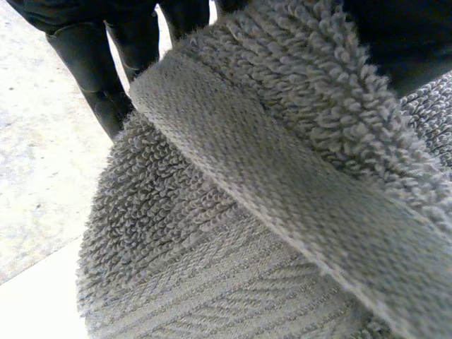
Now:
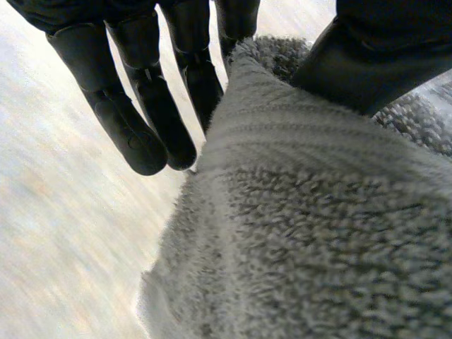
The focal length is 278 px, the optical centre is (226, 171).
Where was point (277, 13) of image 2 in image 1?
out of view
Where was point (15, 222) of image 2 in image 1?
out of view
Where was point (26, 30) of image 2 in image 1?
out of view
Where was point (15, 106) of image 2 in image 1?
out of view
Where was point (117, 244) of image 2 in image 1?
[7, 146]
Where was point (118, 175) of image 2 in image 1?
[12, 75]
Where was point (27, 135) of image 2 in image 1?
out of view
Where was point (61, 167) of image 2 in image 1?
out of view
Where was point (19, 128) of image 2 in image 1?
out of view
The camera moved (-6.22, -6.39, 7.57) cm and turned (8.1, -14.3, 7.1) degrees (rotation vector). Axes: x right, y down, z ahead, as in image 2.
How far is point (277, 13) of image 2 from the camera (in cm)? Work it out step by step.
Match in image 1: out of view, so can't triangulate
Depth ≈ 70.8 cm
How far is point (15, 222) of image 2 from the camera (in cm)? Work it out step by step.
Match in image 1: out of view, so can't triangulate
Depth ≈ 47.7 cm
